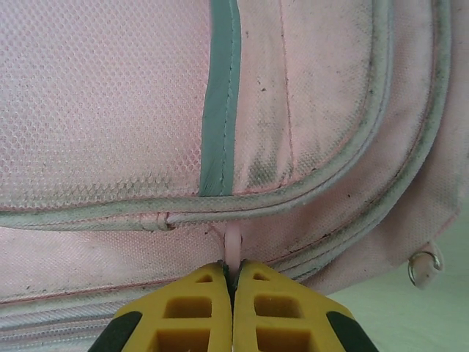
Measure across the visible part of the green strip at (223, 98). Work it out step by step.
Real size: about 1.1 cm
Edges: (205, 97), (237, 99)
Apparent size = sqrt((237 - 205)^2 + (99 - 97)^2) = 32 px
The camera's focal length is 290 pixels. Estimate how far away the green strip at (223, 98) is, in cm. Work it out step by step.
Distance = focal length * real size / apparent size = 290 * 1.1 / 32 = 10.0 cm
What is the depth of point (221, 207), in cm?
9.2
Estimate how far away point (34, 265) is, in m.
0.105
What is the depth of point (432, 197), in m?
0.118
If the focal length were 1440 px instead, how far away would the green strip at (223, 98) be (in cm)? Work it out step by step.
Distance = focal length * real size / apparent size = 1440 * 1.1 / 32 = 49.5 cm
